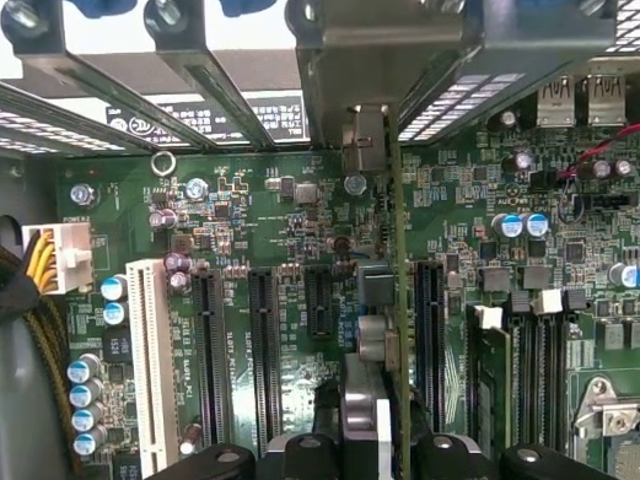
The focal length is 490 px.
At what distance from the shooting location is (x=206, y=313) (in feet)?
0.579

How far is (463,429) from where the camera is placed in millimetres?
182

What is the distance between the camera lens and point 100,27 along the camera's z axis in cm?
7.1

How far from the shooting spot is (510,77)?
0.088 meters

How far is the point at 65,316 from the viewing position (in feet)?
0.593

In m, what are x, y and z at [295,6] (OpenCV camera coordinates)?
(-0.003, -0.034, 0.070)

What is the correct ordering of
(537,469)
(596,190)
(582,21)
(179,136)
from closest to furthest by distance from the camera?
1. (582,21)
2. (537,469)
3. (179,136)
4. (596,190)

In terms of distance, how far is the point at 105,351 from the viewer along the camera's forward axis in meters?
0.179

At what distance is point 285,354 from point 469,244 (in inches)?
3.18

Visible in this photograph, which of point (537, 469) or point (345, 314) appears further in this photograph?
point (345, 314)

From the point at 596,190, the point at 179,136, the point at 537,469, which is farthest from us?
the point at 596,190

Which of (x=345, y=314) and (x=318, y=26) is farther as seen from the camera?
(x=345, y=314)

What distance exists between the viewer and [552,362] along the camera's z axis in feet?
0.582

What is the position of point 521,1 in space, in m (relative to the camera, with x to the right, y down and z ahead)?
(0.029, -0.034, 0.068)

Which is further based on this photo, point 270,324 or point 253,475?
point 270,324

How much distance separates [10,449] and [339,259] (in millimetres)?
127

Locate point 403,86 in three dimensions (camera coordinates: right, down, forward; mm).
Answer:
(17, -31, 99)

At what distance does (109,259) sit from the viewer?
0.592ft

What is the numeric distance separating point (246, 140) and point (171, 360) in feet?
0.281

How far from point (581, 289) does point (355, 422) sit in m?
0.118

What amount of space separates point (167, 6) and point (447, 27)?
0.133ft

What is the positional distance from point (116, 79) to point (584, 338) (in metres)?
0.180

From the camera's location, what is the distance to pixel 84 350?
182 mm
